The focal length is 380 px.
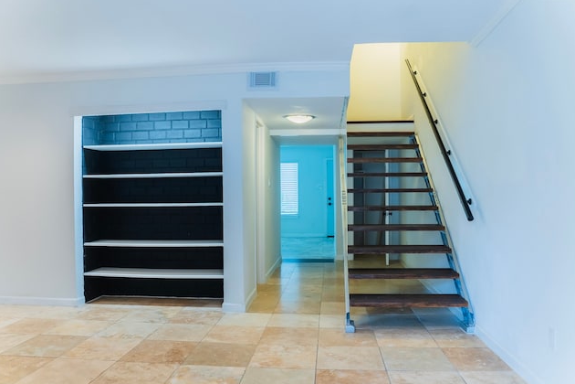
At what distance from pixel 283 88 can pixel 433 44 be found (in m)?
1.97

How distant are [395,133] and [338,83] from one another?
72.4 inches

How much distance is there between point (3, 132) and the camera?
160 inches

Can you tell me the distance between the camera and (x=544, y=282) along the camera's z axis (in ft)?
7.16

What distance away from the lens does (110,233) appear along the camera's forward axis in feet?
14.6

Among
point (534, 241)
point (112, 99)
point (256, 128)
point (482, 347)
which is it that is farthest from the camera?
point (256, 128)

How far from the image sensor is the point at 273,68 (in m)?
3.65

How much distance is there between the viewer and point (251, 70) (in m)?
3.67

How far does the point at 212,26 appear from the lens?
9.18 ft

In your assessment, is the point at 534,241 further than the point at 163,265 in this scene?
No

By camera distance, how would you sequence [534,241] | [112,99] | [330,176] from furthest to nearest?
[330,176] > [112,99] > [534,241]

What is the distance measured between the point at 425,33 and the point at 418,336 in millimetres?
2386

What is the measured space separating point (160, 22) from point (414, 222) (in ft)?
13.0

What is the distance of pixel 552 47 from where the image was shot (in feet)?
6.86

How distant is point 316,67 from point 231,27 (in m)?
1.07

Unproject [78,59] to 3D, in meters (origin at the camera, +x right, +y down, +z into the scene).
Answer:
(-1.90, -1.20, 3.48)

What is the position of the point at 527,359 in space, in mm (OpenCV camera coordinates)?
(1480, 1035, 2356)

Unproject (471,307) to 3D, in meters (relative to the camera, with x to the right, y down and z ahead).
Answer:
(1.54, 0.96, 3.19)

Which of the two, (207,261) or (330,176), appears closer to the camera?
(207,261)

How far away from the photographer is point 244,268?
377 centimetres

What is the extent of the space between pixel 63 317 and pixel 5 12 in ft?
8.61

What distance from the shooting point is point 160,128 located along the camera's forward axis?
4.33m

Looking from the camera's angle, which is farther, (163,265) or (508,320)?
(163,265)
